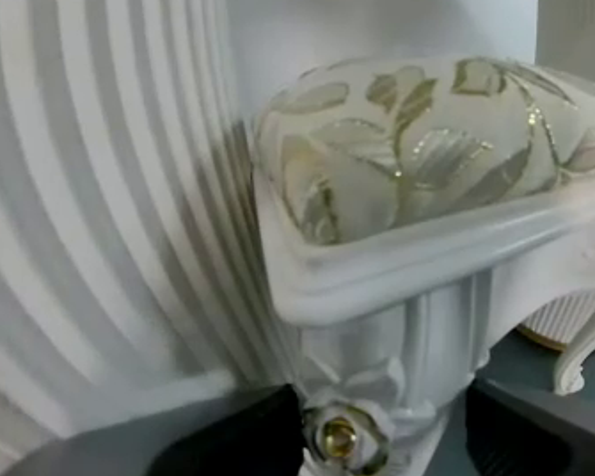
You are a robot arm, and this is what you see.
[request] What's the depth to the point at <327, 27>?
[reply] Roughly 0.369 metres from the viewpoint.
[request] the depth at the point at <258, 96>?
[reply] The point at <258, 96> sits about 0.390 metres away.
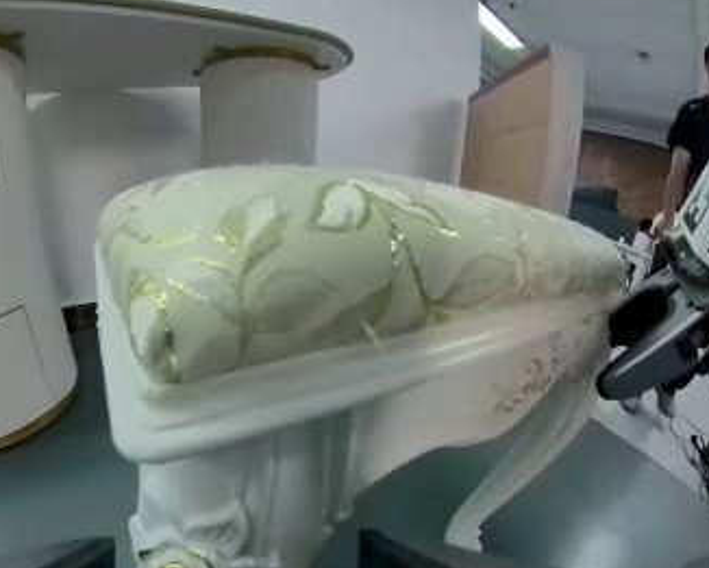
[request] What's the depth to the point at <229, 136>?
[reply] Roughly 0.683 metres from the viewpoint.
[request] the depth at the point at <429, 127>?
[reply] The point at <429, 127> sits about 1.644 metres away.
